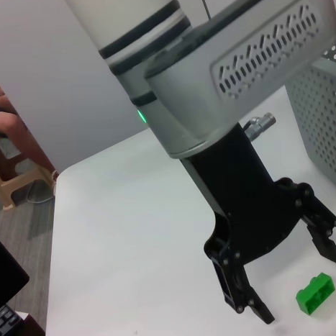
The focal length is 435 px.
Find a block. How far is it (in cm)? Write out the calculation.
Pixel: (314, 294)
Endpoints: (300, 308), (330, 277)
Size in the image = √((330 − 300)² + (308 − 277)²) = 43 px
Actual size ≈ 3.4 cm
Distance from the camera = focal length × actual size ÷ size in the image = 435 × 3.4 ÷ 43 = 34.4 cm
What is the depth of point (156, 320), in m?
0.398
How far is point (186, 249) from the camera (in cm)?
46.0
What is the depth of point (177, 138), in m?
0.252
